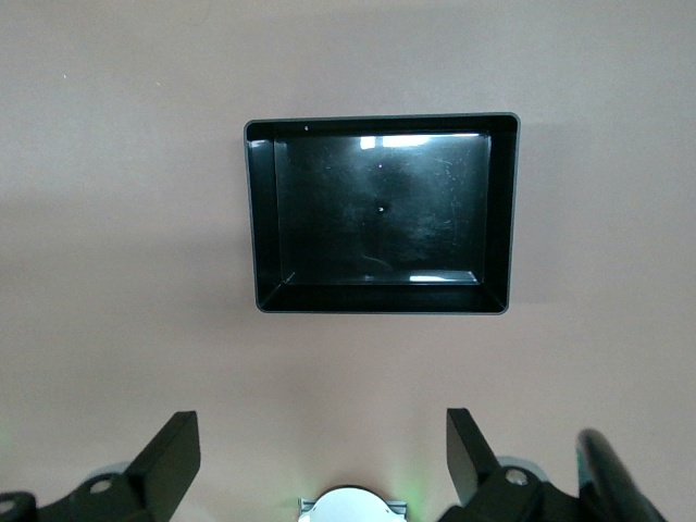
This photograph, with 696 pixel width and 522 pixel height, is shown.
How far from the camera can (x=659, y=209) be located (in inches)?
22.62

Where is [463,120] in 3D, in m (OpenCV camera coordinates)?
(0.137, -0.172, 0.507)

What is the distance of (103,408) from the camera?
729 mm

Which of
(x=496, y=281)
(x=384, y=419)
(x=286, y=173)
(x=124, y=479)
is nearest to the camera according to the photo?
(x=124, y=479)

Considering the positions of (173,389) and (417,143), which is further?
(173,389)

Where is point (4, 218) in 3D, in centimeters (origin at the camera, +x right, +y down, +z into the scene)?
(-55.1, -7.1, 66.4)

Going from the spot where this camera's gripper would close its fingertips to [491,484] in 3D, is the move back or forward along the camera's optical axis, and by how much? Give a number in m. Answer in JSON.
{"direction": "back", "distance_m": 0.061}

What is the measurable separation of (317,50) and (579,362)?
0.59 meters

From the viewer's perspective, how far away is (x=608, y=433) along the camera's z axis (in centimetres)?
65.4

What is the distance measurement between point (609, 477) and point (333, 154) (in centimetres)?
51.9

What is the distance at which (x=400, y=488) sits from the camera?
71.1cm

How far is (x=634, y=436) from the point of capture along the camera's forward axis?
65.2cm

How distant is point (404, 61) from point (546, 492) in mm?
565

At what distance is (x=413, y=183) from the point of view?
59.8 centimetres

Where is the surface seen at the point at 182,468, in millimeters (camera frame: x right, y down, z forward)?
(-54, 66, 134)

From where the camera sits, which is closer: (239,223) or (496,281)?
(496,281)

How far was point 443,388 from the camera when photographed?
66.4cm

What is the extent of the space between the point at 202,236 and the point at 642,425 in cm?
73.9

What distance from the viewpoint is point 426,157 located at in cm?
58.8

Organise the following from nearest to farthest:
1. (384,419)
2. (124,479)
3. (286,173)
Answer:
1. (124,479)
2. (286,173)
3. (384,419)

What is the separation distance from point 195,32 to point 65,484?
2.687ft

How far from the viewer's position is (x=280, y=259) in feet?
2.09

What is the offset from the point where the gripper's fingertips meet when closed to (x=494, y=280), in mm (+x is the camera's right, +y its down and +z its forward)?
(207, -36, 412)

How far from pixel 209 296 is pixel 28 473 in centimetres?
51.6

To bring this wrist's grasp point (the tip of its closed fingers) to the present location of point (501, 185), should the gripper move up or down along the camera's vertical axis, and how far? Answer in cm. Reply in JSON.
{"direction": "up", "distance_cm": 16.0}

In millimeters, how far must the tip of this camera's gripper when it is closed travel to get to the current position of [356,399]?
543

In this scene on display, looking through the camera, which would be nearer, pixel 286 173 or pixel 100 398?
pixel 286 173
